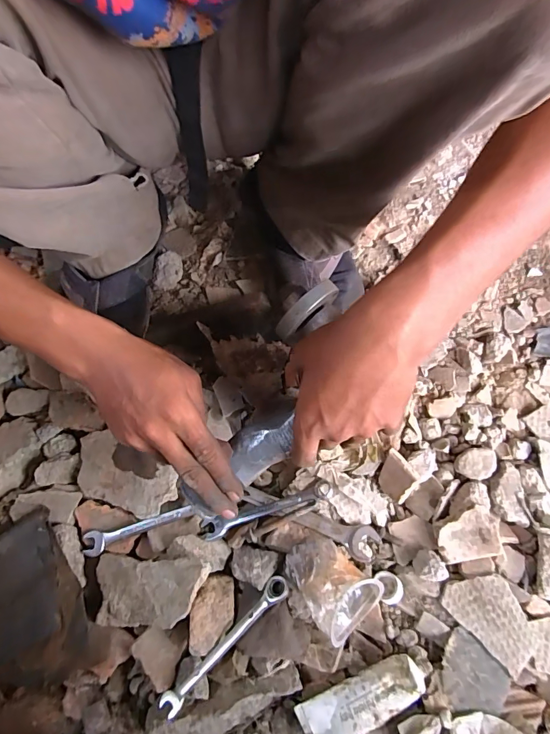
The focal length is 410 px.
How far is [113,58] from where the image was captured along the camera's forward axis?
0.891 ft

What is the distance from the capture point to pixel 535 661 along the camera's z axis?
0.39m

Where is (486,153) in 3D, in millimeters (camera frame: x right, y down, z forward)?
(137, -138, 269)

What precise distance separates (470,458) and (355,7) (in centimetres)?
41.1

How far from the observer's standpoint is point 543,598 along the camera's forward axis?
1.344 ft

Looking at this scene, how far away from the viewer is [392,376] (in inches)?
10.30

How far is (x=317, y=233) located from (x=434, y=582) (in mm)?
379

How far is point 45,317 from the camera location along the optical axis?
1.056 ft

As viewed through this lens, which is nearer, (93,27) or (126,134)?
(93,27)

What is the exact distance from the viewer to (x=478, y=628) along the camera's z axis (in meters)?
0.40

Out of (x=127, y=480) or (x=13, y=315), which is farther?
(x=127, y=480)

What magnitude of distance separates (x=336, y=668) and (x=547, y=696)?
0.651 ft

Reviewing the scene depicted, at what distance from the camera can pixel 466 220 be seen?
237 mm

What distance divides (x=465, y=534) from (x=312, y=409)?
0.849 feet

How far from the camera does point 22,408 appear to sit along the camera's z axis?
1.553 ft

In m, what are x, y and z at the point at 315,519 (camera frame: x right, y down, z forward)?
(0.042, 0.158, 0.424)

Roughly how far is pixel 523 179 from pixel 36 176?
288 millimetres

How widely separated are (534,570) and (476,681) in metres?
0.12

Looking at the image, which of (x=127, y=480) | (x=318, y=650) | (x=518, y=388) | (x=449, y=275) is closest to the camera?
(x=449, y=275)

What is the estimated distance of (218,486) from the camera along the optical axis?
0.33 m

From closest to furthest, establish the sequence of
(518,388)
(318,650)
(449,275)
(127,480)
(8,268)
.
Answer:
1. (449,275)
2. (8,268)
3. (318,650)
4. (127,480)
5. (518,388)

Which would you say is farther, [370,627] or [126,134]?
[370,627]

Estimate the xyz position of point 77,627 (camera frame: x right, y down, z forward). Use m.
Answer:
(-0.189, 0.248, 0.387)
